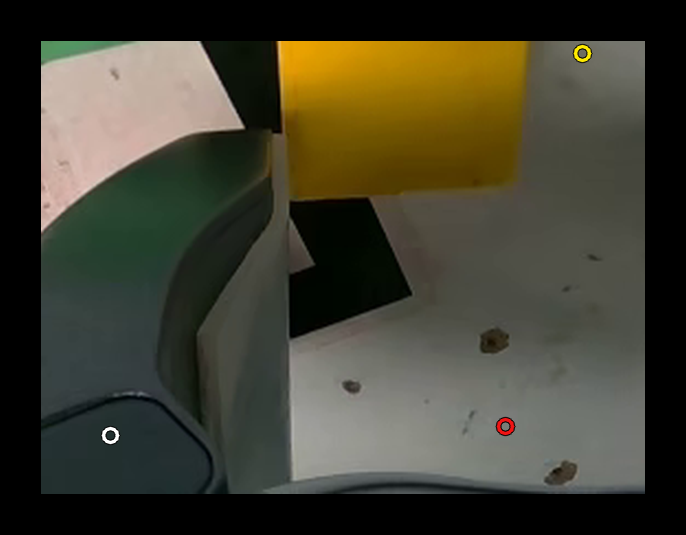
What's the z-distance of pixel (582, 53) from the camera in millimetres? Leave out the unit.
180
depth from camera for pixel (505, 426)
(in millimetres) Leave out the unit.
238
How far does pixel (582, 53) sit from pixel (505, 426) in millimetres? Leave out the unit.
105
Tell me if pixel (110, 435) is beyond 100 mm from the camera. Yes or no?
no
